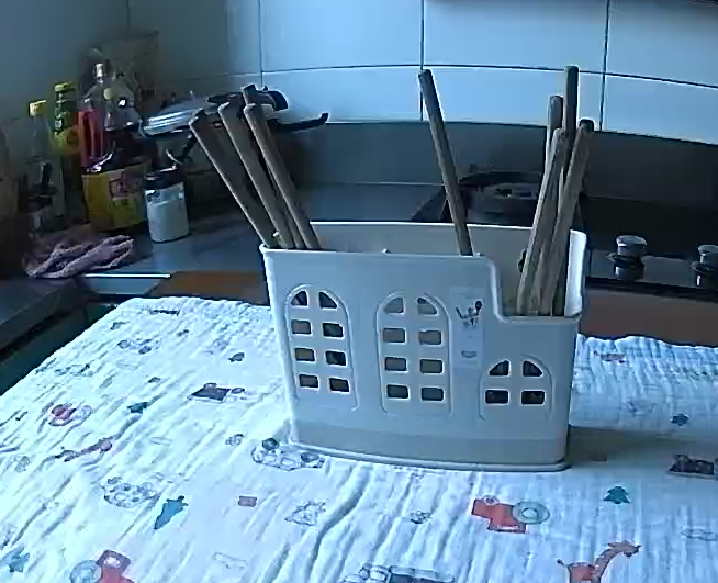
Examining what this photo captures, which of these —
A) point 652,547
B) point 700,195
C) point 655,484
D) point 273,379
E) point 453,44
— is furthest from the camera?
point 453,44

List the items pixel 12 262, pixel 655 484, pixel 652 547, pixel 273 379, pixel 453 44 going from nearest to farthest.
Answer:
pixel 652 547, pixel 655 484, pixel 273 379, pixel 12 262, pixel 453 44

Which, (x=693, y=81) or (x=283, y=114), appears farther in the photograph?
(x=283, y=114)

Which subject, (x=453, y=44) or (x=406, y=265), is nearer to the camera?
(x=406, y=265)

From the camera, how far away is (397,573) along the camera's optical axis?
33.2 centimetres

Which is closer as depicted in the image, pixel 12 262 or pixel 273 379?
pixel 273 379

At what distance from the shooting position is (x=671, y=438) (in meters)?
0.428

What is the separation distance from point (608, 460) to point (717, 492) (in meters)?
0.076

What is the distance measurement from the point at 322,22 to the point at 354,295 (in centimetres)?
99.0

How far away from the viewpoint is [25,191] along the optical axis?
1.003 meters

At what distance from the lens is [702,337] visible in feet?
1.909

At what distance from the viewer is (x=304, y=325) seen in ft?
1.386

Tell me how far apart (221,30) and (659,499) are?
1.244m

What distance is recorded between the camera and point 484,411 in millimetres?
403

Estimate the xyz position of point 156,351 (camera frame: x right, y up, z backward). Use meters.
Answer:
(-0.194, -0.051, -0.626)

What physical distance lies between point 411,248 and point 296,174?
0.919 meters

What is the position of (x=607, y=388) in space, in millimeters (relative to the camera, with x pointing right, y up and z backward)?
(194, -73, -500)

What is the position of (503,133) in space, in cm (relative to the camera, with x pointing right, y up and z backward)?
(24.9, 29.0, -118.1)

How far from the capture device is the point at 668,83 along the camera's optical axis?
106.7cm

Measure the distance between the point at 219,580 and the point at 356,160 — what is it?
1.025 meters

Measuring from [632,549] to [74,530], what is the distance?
1.116 feet

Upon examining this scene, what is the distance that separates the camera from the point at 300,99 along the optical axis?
1306 mm

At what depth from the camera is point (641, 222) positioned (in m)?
0.992
